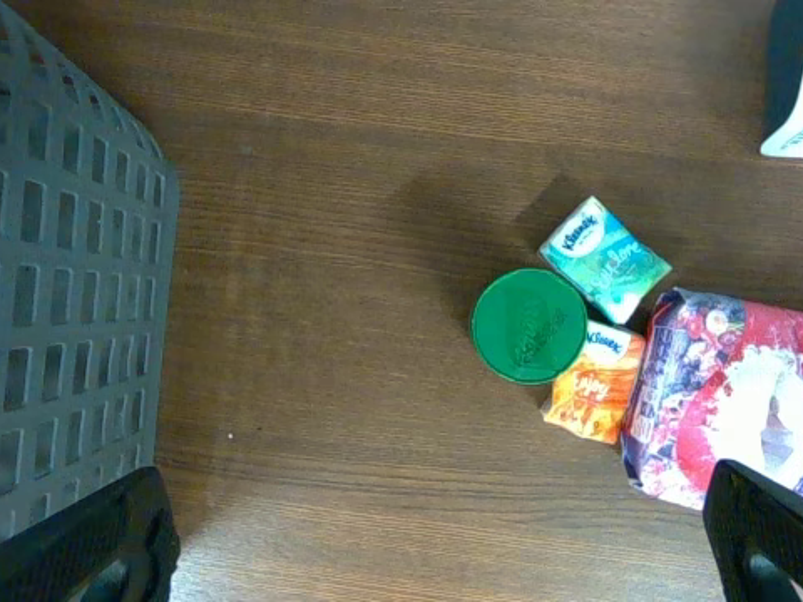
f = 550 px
**The green lid at (531, 320) vs. the grey basket at (44, 189): which is closer to the gripper fingertips?**
green lid

**Considering only the image, should the mint-green packet at (591, 249) be slid left or right to align with the gripper?**
left

